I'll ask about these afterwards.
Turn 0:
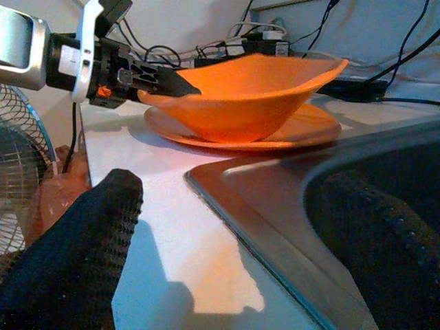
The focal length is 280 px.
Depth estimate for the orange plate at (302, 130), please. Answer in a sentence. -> Relative to the camera, the orange plate at (302, 130) sits at a depth of 302 mm.
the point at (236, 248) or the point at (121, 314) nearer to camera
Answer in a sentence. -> Looking at the point at (236, 248) and the point at (121, 314), the camera sits closer to the point at (121, 314).
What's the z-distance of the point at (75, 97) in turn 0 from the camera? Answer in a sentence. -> Seen from the camera, the point at (75, 97) in turn 0 lies at a depth of 253 mm.
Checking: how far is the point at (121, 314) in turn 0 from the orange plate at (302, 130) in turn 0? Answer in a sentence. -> The 3D distance between the point at (121, 314) in turn 0 and the orange plate at (302, 130) in turn 0 comes to 248 mm.
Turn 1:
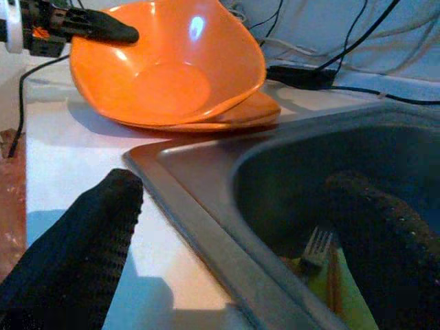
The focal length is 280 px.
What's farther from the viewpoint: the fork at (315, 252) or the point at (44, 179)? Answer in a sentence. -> Out of the fork at (315, 252) and the point at (44, 179), the one further from the camera is the fork at (315, 252).
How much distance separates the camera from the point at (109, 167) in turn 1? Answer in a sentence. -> The point at (109, 167) in turn 1 is at a depth of 210 mm.
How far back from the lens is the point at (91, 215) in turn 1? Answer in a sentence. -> The point at (91, 215) in turn 1 lies at roughly 70 mm from the camera.
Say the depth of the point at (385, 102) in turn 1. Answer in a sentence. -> In camera coordinates, the point at (385, 102) in turn 1 has a depth of 438 mm.
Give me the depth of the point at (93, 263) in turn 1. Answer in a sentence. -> The point at (93, 263) in turn 1 has a depth from the camera of 65 mm.
